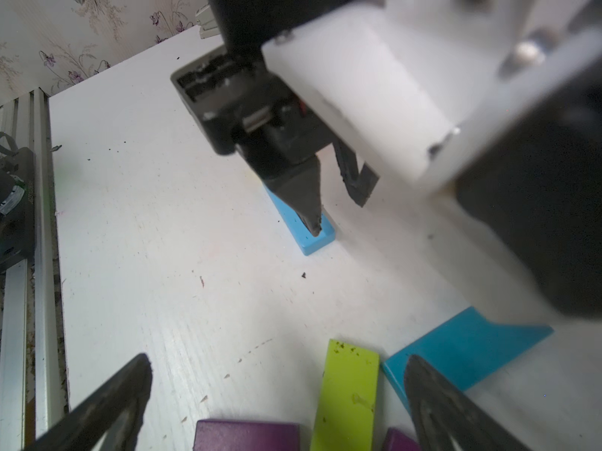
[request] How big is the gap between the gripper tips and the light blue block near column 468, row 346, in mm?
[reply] 123 mm
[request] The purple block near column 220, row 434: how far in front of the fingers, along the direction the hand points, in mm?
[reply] 15 mm
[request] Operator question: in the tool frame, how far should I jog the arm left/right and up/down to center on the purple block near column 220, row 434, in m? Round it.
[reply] 0.03 m to the left / 0.08 m down
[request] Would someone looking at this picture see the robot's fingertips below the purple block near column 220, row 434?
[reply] no
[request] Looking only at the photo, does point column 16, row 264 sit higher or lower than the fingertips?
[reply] higher
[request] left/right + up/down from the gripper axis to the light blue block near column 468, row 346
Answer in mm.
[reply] 111 mm to the right / 35 mm down
